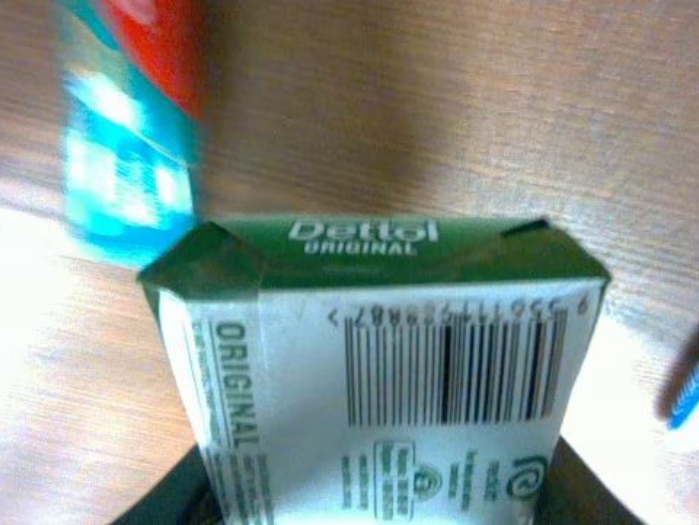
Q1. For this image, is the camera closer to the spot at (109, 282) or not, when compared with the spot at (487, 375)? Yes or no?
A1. no

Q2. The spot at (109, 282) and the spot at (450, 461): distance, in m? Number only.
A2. 0.139

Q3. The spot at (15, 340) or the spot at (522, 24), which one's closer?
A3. spot at (522, 24)

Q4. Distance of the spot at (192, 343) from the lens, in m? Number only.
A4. 0.055

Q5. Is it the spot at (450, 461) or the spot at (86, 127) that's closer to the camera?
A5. spot at (450, 461)

